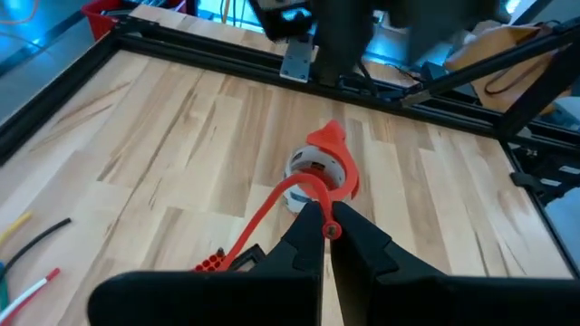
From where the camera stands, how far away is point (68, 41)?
178.0 centimetres

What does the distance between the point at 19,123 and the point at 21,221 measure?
133 millimetres

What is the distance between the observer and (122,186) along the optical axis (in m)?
0.337

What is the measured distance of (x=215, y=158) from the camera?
39.4 cm

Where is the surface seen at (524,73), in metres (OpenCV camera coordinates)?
(0.849, -0.338, 1.063)

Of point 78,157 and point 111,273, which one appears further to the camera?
point 78,157

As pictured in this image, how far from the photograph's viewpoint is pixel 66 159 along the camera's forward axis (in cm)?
34.3

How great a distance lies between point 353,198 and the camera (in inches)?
15.71

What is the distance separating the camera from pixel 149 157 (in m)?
0.371

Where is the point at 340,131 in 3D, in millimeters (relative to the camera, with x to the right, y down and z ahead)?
(63, -46, 392)

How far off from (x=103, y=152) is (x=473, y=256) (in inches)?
19.26

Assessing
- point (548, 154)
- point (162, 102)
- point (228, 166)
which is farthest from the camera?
point (548, 154)

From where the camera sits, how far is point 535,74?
1.037 metres

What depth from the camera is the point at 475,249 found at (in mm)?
387

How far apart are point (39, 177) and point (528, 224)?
2.149 feet

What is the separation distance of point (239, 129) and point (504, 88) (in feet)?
3.652

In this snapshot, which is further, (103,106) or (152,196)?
(103,106)

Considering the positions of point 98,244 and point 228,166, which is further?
point 228,166

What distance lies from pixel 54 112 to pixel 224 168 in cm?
23.6

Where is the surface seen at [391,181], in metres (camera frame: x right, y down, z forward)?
(0.148, 0.023, 0.436)

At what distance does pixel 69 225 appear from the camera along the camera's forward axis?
0.296m

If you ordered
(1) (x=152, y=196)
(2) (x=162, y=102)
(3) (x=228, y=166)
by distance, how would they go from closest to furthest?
(1) (x=152, y=196) < (3) (x=228, y=166) < (2) (x=162, y=102)

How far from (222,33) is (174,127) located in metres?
0.280
